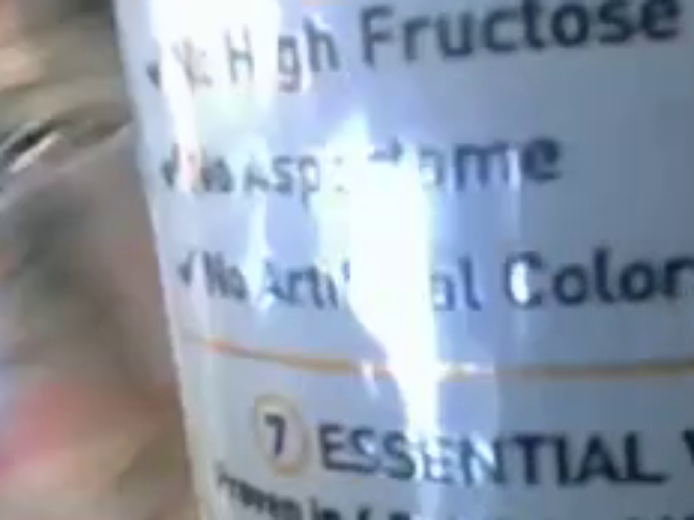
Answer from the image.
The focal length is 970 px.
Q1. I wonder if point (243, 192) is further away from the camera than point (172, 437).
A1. No.

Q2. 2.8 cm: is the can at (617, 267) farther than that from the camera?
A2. Yes.

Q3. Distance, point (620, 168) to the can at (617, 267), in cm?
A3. 0.5

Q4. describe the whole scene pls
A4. A shiny, pale bluish container with dark lettering fills most of the view, and bright glare washes out parts of the text. The background on the left is a blur of brown and grey with some reddish-pink lower down.

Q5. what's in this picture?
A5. A blurry close-up of a shiny, pale bluish-silver container with dark printed text and an orange line across it.

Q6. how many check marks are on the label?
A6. three

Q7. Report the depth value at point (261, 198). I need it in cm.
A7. 5.6

